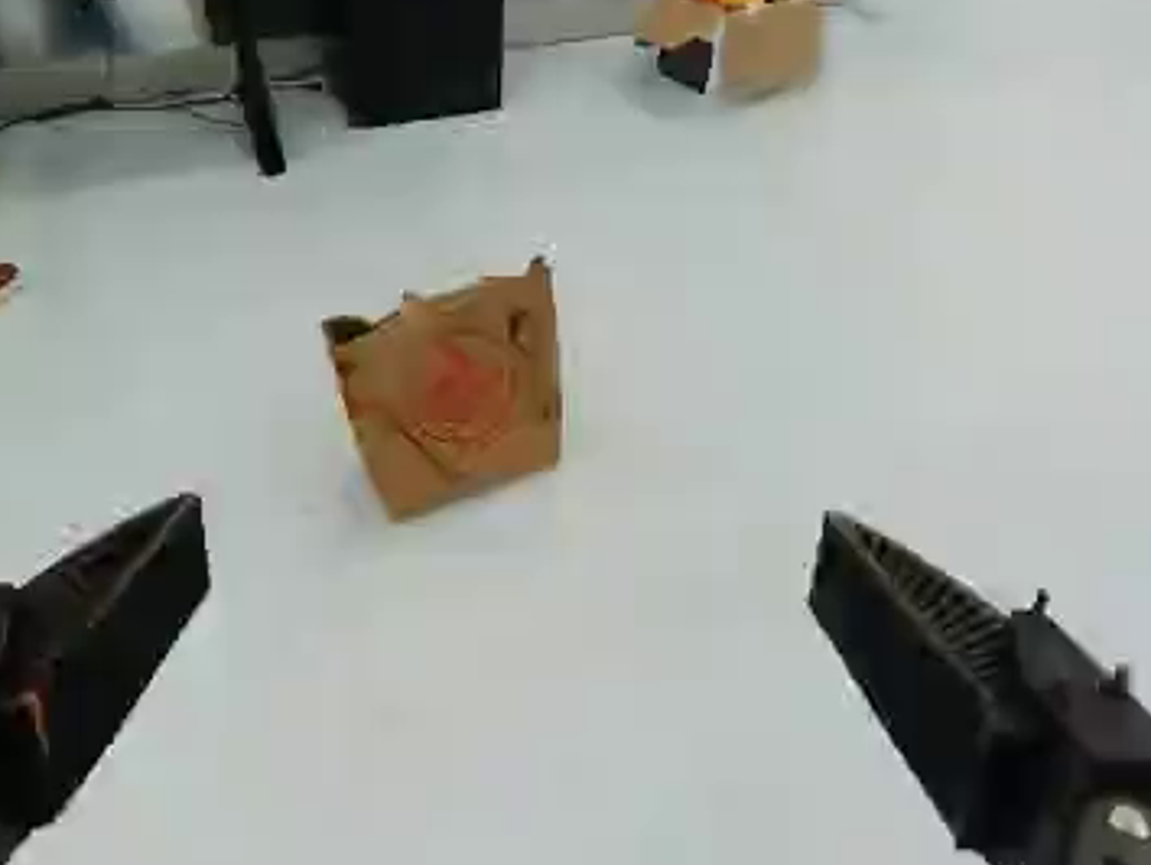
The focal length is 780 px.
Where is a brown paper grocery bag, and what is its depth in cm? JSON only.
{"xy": [450, 388], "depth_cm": 109.7}
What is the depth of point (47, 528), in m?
1.115
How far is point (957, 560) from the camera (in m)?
1.094
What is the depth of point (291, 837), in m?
0.817
